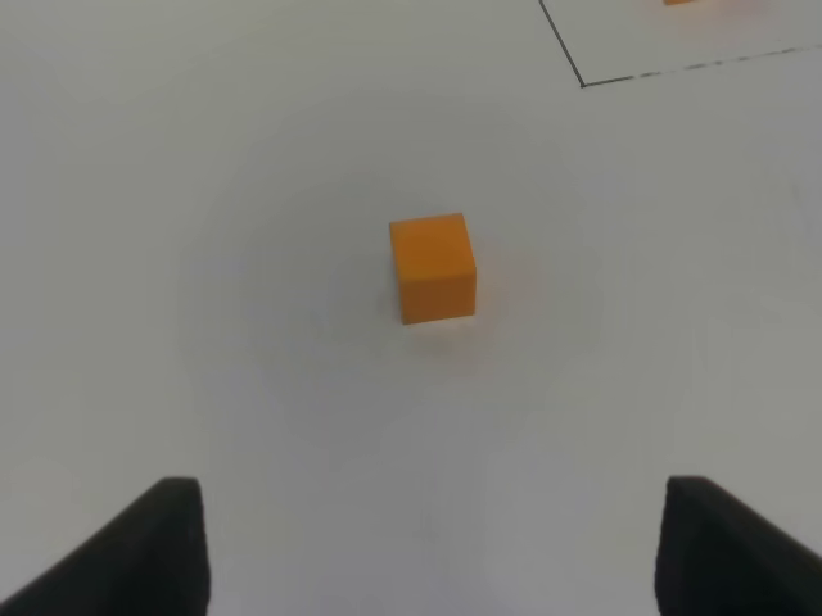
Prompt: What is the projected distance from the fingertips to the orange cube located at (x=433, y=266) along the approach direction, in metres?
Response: 0.251 m or so.

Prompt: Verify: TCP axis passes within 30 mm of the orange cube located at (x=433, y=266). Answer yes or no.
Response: No

